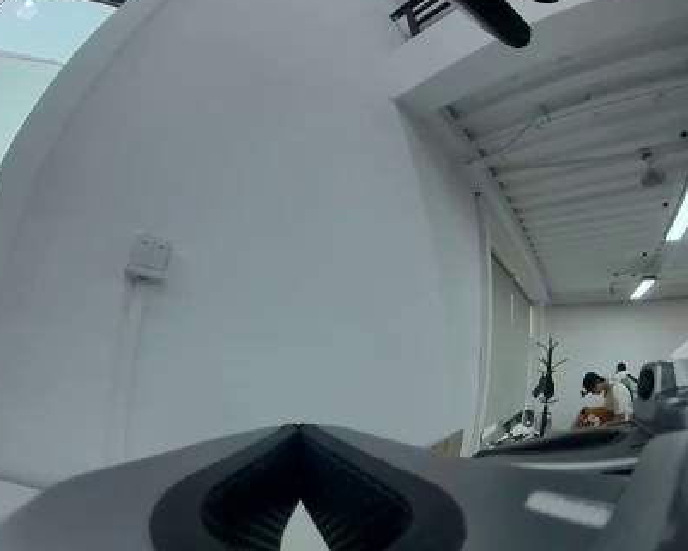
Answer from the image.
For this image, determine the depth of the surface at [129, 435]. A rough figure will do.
about 34 centimetres
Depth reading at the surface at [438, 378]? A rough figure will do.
about 119 centimetres
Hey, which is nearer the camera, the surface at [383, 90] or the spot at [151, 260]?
the spot at [151, 260]
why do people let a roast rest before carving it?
resting helps the meat hold on to its juices so it stays moist when cut.
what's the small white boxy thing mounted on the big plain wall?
it looks like a wall switch box.
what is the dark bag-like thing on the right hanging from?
it's hanging on the black stand with branching arms.
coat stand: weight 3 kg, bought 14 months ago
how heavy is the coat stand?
3 kg
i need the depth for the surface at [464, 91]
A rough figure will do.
about 122 centimetres
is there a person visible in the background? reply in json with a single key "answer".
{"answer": "yes"}
